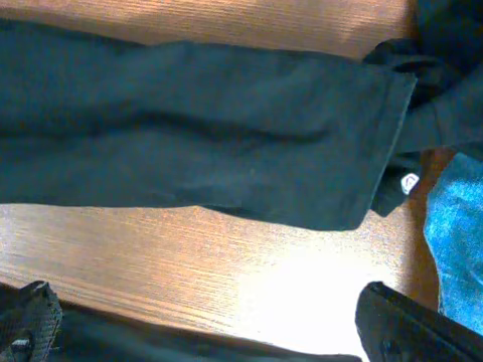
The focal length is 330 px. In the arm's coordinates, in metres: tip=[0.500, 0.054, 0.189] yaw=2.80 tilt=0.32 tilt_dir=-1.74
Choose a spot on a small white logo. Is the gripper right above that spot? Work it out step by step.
Small white logo: at (412, 179)
Spot straight below the gripper: (219, 197)
Offset right in the image ≈ 0.156 m
Offset up in the image ≈ 0.016 m
Image right, in the arm's axes = (cos(yaw), sin(yaw)) = (cos(2.80), sin(2.80)) = (-0.942, 0.335)
Image up, in the arm's axes = (-sin(yaw), cos(yaw)) = (-0.335, -0.942)
Move = offset right × image right + offset up × image up = 0.156 × (-0.942, 0.335) + 0.016 × (-0.335, -0.942) = (-0.152, 0.037) m
Goal = tip + move = (0.500, 0.054) + (-0.152, 0.037) = (0.348, 0.091) m
Length of the move = √((-0.152)² + 0.037²) = 0.156 m
Lined up (within 0.02 m)? 0.156 ≥ 0.02, so no
